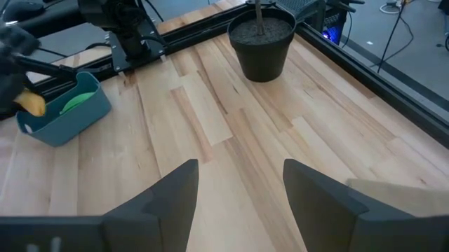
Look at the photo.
the banana forward offset from the gripper tips along the approach axis (cm):
27
fingertip approach offset of the tub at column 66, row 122 (cm):
29
the tub left/right of gripper:
left
sideways alignment to the banana (cm):
left 33
